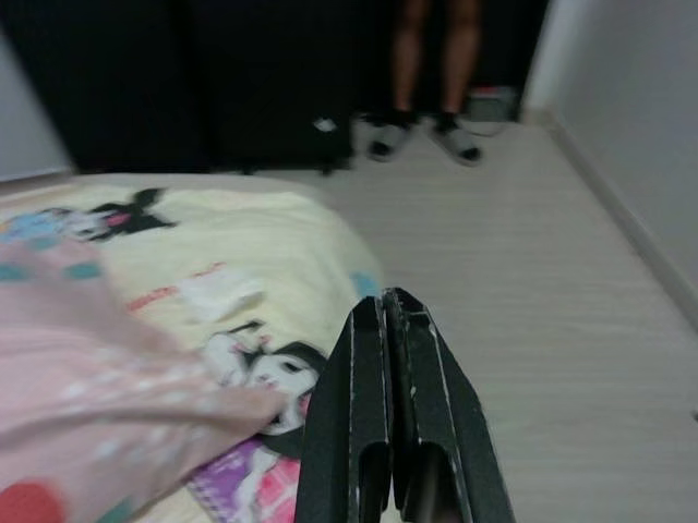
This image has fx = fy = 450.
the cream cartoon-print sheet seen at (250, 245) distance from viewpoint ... 620 mm
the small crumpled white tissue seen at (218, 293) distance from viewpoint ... 545 mm
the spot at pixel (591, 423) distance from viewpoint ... 879 mm
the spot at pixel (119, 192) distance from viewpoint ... 764 mm
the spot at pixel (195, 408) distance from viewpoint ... 353 mm
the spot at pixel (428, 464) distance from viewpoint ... 68 mm
